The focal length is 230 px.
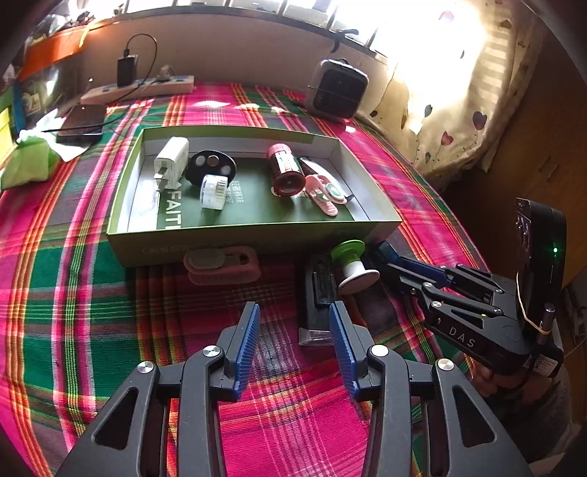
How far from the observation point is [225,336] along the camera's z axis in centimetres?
8.9

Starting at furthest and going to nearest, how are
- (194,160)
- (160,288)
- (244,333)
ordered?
(194,160), (160,288), (244,333)

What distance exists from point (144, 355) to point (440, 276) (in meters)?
0.236

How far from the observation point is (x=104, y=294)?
0.112 meters

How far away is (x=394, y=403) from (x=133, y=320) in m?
0.144

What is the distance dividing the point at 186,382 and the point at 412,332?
0.182 metres

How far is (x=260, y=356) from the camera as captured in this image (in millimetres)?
127

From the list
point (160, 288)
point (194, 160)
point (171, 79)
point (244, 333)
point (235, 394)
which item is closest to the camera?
point (235, 394)

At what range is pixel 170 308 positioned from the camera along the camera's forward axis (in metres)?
0.126

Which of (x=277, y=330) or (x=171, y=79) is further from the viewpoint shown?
(x=171, y=79)

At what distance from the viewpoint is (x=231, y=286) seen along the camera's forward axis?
0.150 meters

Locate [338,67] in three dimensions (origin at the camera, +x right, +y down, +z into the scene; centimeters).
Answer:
(9.0, -36.2, 33.5)

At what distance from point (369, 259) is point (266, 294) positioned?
0.096 meters

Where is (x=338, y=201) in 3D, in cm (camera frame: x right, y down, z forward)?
(4.3, -4.5, 20.7)

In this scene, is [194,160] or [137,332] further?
[194,160]

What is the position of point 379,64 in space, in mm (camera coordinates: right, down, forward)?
(271, -579, 490)

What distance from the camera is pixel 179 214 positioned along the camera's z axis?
166 millimetres

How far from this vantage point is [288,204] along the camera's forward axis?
0.700 ft

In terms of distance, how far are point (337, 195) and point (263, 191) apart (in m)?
0.072

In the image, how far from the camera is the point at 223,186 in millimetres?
163

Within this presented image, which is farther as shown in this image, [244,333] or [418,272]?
[418,272]

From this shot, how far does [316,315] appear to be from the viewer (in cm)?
13.5

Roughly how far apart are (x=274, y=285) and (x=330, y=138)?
0.688 ft
